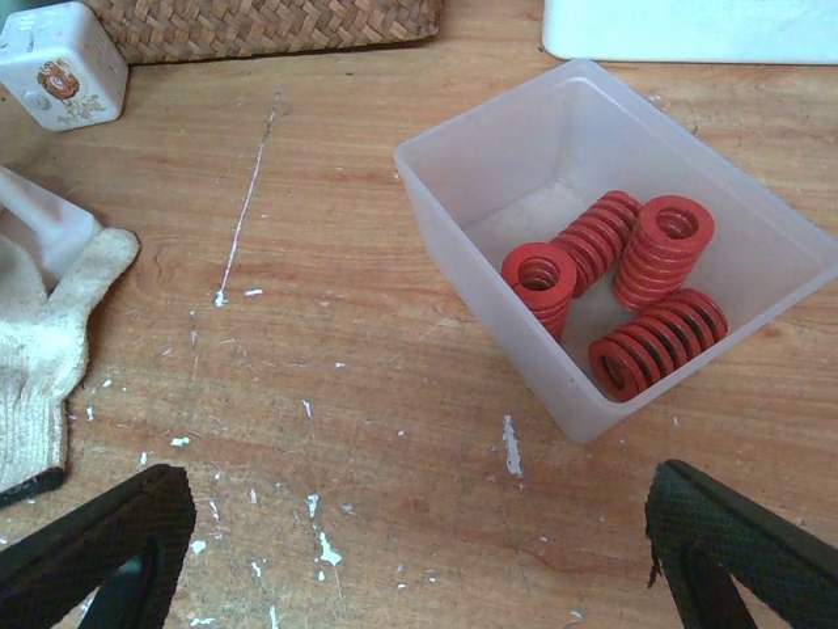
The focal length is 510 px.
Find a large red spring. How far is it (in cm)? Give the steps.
Position in the image: (673, 229)
Endpoints: (633, 309), (688, 199)
Size in pixels = sqrt((688 - 633)^2 + (309 - 199)^2) = 123 px
True size: about 5.6 cm
Depth = focal length * true size / size in pixels = 510 * 5.6 / 123 = 23.2 cm
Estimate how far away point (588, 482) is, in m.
0.214
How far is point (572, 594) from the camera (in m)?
0.195
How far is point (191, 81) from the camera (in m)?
0.378
